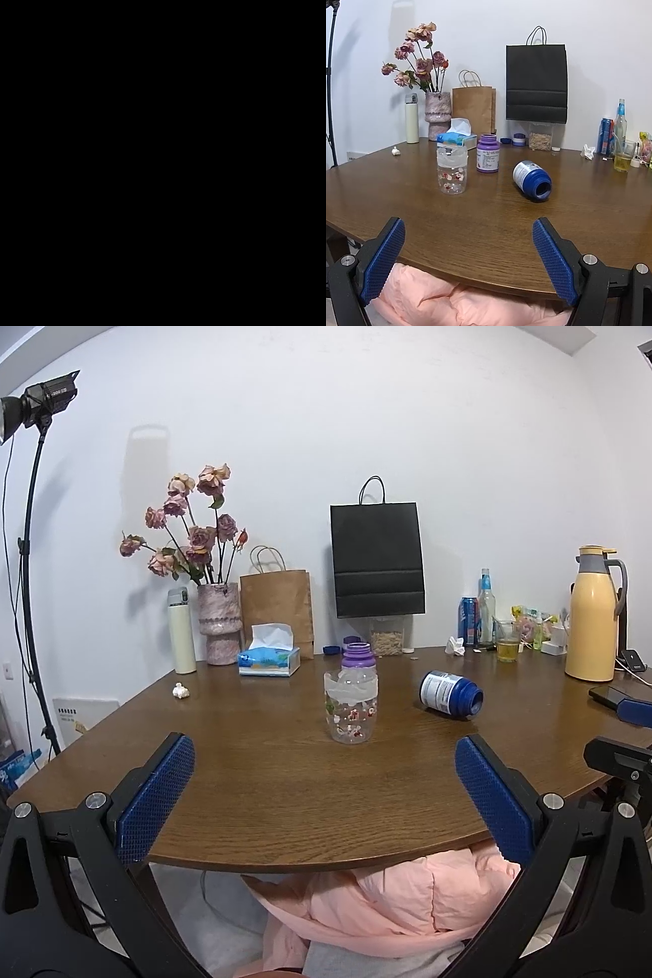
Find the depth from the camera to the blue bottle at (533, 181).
386 mm, roughly.

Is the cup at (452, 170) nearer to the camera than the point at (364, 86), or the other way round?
I'd say the cup at (452, 170).

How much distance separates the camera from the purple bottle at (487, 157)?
The camera is 532 mm from the purple bottle at (487, 157).

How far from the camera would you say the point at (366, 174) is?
496 mm or so.

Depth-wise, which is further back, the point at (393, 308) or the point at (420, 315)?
The point at (393, 308) is the farther one.

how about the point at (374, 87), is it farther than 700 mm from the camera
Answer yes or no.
Yes.

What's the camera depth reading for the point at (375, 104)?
Close to 1096 mm.

